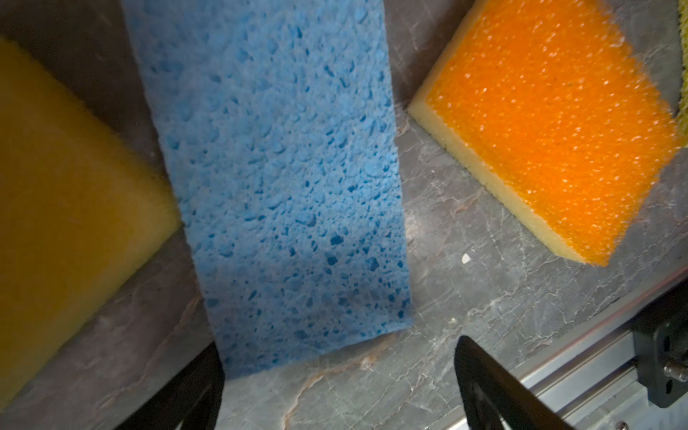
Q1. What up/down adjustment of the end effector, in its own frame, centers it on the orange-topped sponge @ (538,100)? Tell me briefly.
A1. Jog 82 mm up.

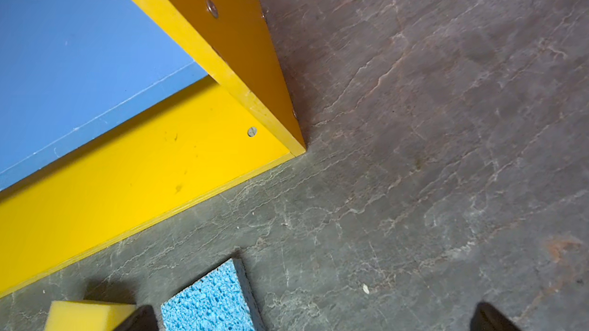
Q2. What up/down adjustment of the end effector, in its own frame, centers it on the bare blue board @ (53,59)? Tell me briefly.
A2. Jog 41 mm up.

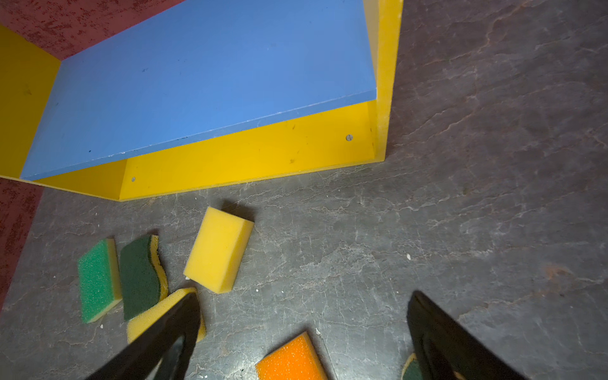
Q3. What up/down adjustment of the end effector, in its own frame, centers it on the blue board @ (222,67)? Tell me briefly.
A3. Jog 91 mm up.

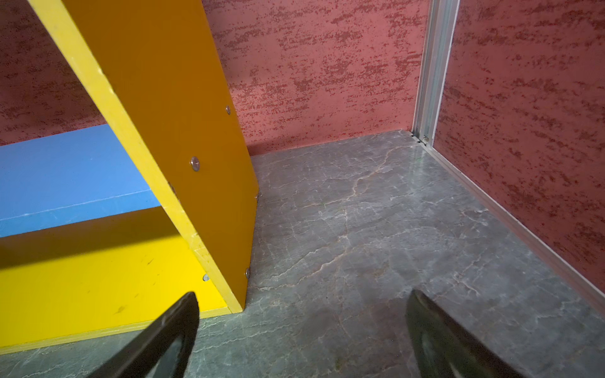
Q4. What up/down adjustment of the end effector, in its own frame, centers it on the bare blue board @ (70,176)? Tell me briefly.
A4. Jog 20 mm up.

